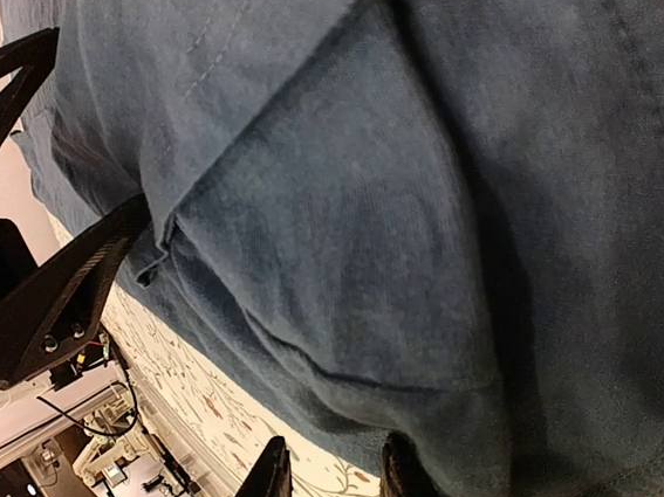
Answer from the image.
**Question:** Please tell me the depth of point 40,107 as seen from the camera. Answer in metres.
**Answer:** Its depth is about 0.265 metres.

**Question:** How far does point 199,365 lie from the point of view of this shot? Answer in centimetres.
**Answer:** Its depth is about 19.4 centimetres.

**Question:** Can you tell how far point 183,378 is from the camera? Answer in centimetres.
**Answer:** It's roughly 24.3 centimetres from the lens.

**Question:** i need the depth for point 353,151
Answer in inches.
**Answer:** The camera is 2.1 inches from point 353,151.

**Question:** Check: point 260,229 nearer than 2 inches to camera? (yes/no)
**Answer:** no

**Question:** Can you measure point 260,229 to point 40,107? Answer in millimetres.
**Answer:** Best guess: 329 millimetres.

